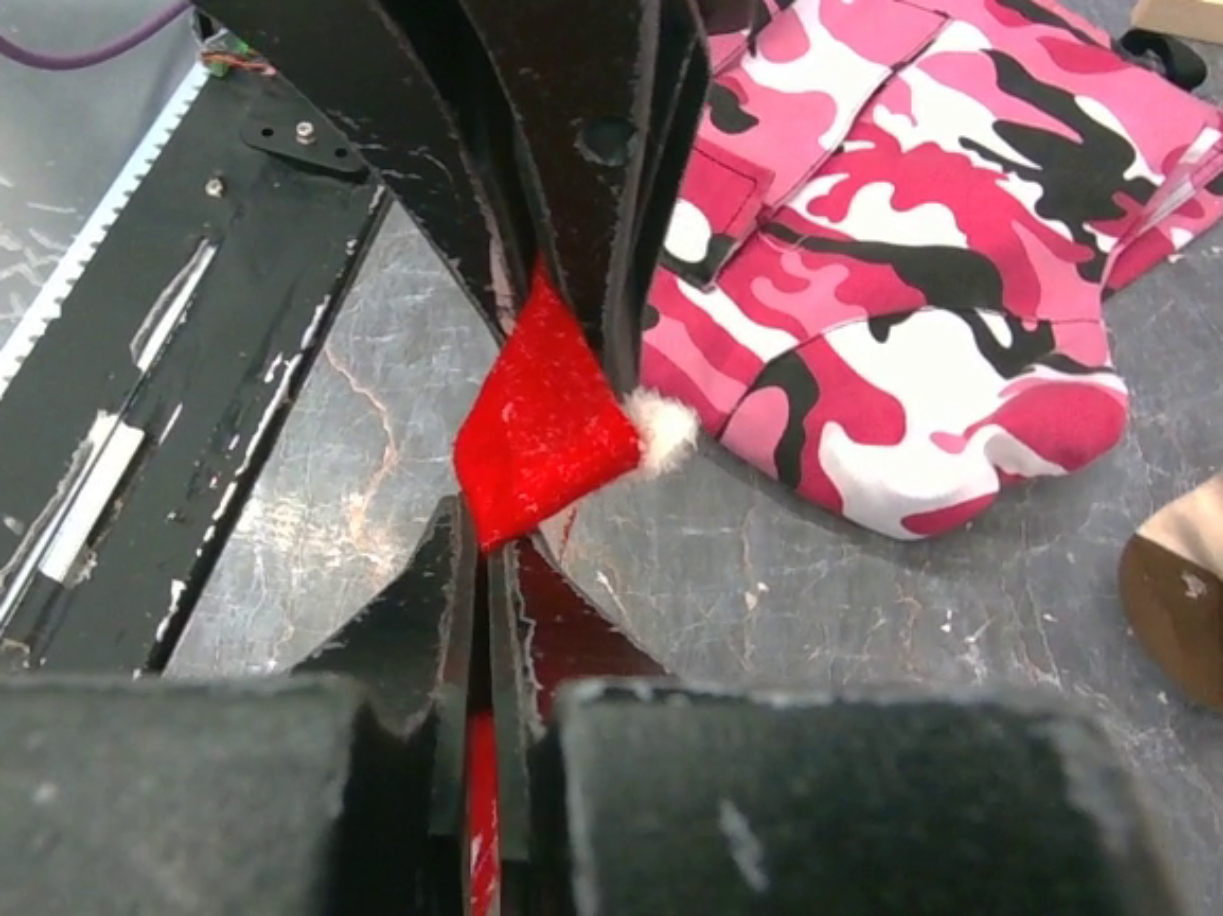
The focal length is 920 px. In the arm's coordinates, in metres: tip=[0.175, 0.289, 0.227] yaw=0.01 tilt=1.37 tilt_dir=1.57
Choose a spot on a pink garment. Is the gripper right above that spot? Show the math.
Pink garment: pixel (952, 172)
Going straight down, the gripper lands at: (460, 723)
Gap right in the image ≈ 0.221 m
Gap up in the image ≈ 0.236 m
Image right, in the arm's axes = (cos(yaw), sin(yaw)) = (cos(0.01), sin(0.01)) = (1.000, 0.010)
Image up, in the arm's axes = (-sin(yaw), cos(yaw)) = (-0.010, 1.000)
Move = gap right × image right + gap up × image up = 0.221 × (1.000, 0.010) + 0.236 × (-0.010, 1.000) = (0.219, 0.238) m
Target = tip + move = (0.175, 0.289) + (0.219, 0.238) = (0.394, 0.527) m
Distance to move = √(0.219² + 0.238²) = 0.323 m
Lined up (within 0.02 m)? 0.323 ≥ 0.02, so no
